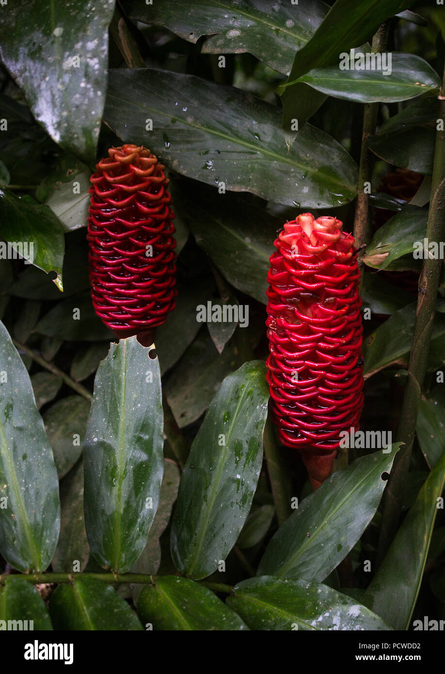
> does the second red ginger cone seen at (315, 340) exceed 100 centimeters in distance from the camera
no
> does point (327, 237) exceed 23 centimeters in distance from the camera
yes
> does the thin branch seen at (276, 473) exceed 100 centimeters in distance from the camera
no
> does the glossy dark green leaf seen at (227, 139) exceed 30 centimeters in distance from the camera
yes
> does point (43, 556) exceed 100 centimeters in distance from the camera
no
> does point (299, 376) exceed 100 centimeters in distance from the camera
no
